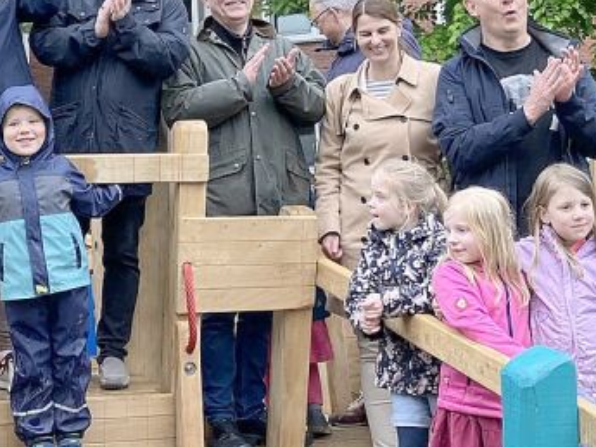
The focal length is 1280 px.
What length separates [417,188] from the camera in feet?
13.5

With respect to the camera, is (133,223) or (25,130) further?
(133,223)

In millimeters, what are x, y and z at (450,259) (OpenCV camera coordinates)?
(446, 108, 3921)

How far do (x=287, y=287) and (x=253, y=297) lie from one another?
0.14m

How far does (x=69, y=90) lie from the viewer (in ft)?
15.7

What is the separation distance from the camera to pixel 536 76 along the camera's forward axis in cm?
421

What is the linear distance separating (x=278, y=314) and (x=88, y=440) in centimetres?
82

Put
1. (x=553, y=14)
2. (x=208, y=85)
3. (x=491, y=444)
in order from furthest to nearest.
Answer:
(x=553, y=14), (x=208, y=85), (x=491, y=444)

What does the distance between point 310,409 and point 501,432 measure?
159cm

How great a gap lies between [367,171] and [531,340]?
106cm

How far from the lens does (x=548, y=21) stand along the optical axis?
1158cm

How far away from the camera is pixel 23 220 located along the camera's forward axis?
4.05 metres

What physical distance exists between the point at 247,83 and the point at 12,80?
0.86m

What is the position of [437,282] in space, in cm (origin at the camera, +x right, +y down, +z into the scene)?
(41, 17, 388)

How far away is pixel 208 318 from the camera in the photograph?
478cm

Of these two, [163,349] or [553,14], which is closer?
[163,349]

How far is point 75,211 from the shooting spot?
13.7 feet

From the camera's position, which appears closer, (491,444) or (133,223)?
(491,444)

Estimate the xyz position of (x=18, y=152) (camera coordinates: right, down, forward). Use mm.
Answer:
(-907, -231, 4098)

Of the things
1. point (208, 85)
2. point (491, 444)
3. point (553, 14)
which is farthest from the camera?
point (553, 14)

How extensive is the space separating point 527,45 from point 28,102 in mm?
1751

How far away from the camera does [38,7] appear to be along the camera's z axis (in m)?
4.62

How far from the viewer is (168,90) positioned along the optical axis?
188 inches
